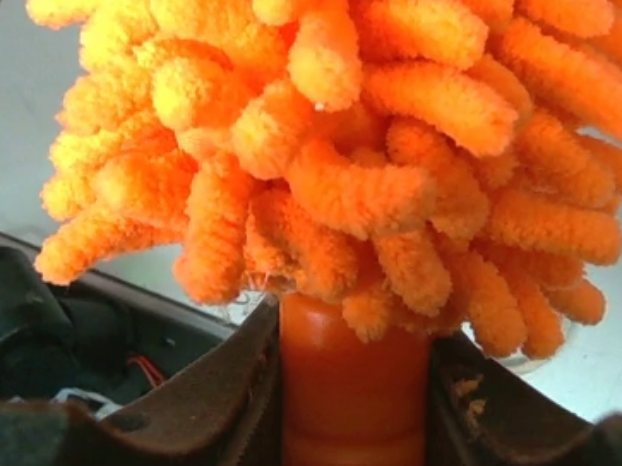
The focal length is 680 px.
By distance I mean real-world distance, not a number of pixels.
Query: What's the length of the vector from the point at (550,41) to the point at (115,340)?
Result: 45.2 cm.
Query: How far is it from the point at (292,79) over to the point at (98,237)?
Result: 3.4 cm.
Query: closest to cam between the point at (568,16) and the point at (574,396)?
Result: The point at (568,16).
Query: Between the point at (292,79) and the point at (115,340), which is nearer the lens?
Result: The point at (292,79).
